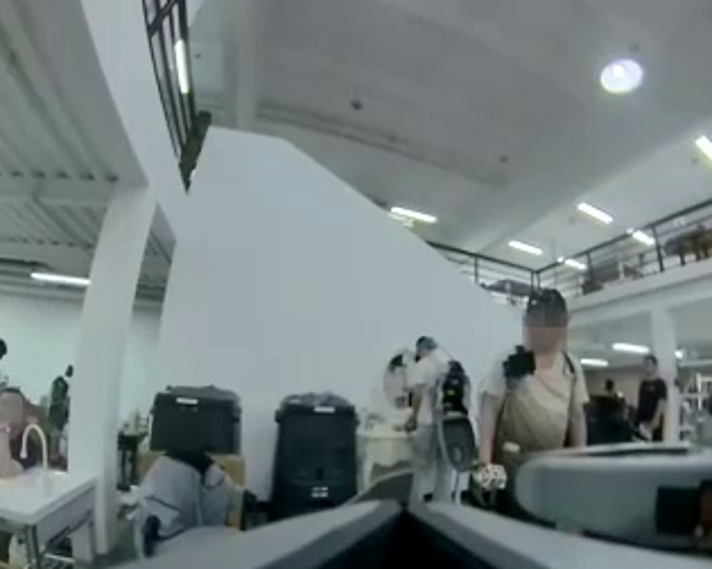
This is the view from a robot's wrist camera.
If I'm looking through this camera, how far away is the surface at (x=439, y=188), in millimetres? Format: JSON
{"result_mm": 7557}
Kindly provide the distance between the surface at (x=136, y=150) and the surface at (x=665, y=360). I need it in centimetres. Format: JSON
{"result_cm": 564.5}
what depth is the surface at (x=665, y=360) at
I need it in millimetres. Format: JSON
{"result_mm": 3218}
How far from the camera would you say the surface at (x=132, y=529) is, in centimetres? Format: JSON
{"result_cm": 175.7}
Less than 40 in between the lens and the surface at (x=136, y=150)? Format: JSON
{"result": false}
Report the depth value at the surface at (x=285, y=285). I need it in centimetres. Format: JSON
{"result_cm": 306.0}
